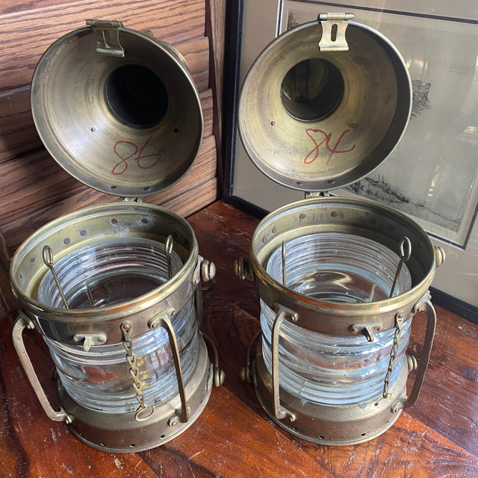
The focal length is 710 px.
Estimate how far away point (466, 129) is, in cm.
79.1
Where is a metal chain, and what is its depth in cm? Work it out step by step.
Location: (134, 373)
Edge pixels: (124, 322), (144, 420)
Size in pixels = sqrt((144 - 124)^2 + (420 - 322)^2) = 100 px
Real size ≈ 9.4 cm
Depth = focal length * real size / size in pixels = 710 * 9.4 / 100 = 66.7 cm
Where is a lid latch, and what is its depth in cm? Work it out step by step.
Location: (107, 36)
Edge pixels: (96, 19), (117, 56)
Size in pixels = sqrt((117 - 96)^2 + (56 - 19)^2) = 43 px
Real size ≈ 4.2 cm
Depth = focal length * real size / size in pixels = 710 * 4.2 / 43 = 69.3 cm
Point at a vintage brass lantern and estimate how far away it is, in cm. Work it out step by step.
Location: (334, 240)
Edge pixels: (322, 16), (343, 444)
Size in pixels = sqrt((343 - 322)^2 + (444 - 16)^2) = 429 px
Real size ≈ 46.0 cm
Depth = focal length * real size / size in pixels = 710 * 46.0 / 429 = 76.1 cm
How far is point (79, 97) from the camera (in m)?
0.784
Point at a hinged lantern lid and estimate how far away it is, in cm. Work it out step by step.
Location: (116, 110)
Edge pixels: (54, 42), (181, 177)
Size in pixels = sqrt((181 - 54)^2 + (177 - 42)^2) = 185 px
Real size ≈ 20.7 cm
Depth = focal length * real size / size in pixels = 710 * 20.7 / 185 = 79.4 cm
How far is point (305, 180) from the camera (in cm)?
80.2
